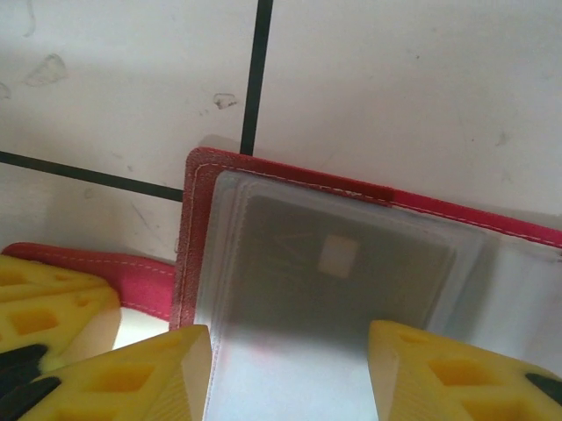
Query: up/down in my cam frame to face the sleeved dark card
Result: Up
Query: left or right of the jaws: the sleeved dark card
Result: Right
